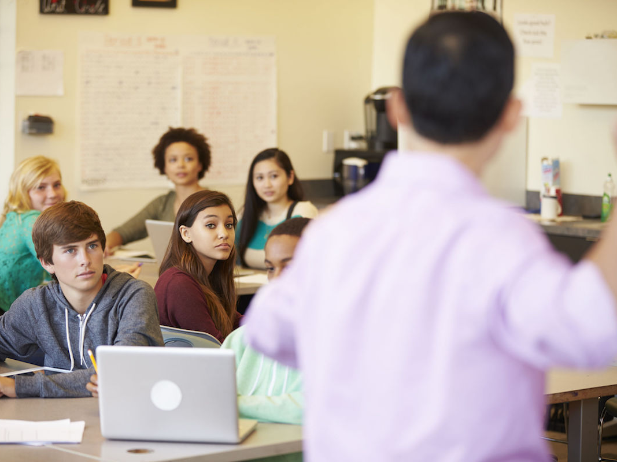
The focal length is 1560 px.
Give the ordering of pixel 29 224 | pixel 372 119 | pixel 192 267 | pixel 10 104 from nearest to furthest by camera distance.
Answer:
1. pixel 192 267
2. pixel 29 224
3. pixel 10 104
4. pixel 372 119

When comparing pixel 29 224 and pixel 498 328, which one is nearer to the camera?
pixel 498 328

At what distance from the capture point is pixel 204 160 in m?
8.01

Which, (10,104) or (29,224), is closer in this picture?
(29,224)

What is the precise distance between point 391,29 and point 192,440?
722 centimetres

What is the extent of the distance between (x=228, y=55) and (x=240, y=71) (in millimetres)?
141

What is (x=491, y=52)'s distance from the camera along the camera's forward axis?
1457 mm

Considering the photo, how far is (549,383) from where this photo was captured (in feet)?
12.5

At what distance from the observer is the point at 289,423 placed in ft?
10.2

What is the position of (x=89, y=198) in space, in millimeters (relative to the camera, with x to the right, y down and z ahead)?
(-1190, -178, 8463)

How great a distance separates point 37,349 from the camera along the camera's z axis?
166 inches

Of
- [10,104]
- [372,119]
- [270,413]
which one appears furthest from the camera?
[372,119]

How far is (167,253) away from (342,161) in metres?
4.68

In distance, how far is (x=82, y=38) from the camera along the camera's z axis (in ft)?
27.2

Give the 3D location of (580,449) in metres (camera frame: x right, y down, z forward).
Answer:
(0.69, 0.55, 3.96)

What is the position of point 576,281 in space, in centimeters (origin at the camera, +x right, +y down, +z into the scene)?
(23, 4, 133)

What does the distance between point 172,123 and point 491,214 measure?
24.6 ft

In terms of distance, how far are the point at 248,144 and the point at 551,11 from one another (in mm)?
2128

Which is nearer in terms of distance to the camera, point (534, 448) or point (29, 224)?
point (534, 448)

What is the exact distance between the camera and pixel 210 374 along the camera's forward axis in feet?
8.99

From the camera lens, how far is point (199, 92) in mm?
8997

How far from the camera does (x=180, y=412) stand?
9.20 ft

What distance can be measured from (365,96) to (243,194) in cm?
133
